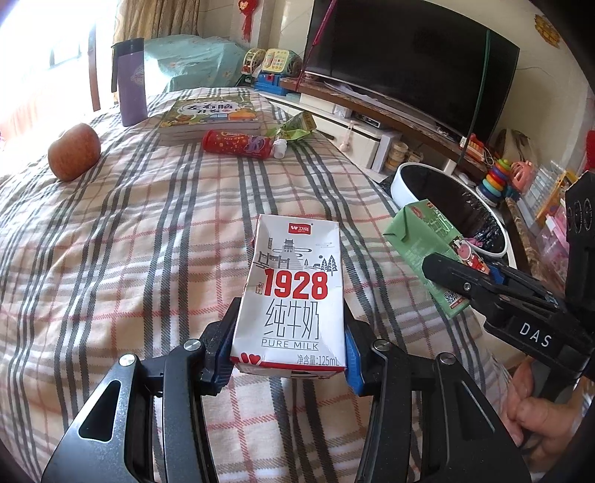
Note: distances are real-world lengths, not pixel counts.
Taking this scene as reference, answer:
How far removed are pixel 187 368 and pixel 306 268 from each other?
7.1cm

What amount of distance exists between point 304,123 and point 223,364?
1.221ft

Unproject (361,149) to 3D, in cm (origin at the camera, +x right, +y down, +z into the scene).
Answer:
(39.8, -50.1, 109.6)

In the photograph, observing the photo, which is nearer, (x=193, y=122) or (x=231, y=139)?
(x=231, y=139)

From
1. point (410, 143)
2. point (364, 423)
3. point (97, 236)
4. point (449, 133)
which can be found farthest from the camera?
point (410, 143)

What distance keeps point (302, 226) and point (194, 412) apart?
10.5cm

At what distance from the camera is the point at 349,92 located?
3.510ft

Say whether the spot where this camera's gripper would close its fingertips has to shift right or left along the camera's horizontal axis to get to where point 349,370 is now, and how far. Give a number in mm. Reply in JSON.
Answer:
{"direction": "right", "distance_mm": 25}

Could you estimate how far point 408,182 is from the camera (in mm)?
322

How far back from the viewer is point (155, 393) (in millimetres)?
62

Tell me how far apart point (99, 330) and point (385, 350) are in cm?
17.1

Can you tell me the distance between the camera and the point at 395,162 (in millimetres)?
1060

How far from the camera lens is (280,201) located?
0.222 m

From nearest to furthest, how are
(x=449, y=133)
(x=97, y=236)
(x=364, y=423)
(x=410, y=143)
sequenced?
(x=364, y=423)
(x=97, y=236)
(x=449, y=133)
(x=410, y=143)

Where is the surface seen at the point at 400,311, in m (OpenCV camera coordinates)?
(0.092, 0.054, 0.162)

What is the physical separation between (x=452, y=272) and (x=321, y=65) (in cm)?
156.0

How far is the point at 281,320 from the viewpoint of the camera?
0.093 meters

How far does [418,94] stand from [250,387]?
4.537 ft

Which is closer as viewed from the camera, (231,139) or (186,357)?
(186,357)

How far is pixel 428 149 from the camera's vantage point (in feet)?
3.645

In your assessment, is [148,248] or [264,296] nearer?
[264,296]

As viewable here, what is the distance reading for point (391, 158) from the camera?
105.7 centimetres

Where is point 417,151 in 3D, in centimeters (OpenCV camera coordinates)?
(80.4, -56.5, 115.4)

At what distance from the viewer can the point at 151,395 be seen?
61 mm

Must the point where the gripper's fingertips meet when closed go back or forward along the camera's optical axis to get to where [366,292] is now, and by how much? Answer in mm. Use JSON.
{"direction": "forward", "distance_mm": 37}

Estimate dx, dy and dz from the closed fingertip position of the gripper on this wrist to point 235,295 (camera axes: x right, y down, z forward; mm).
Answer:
(-34, 0, 23)

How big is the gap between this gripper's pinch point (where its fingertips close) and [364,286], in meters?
0.073
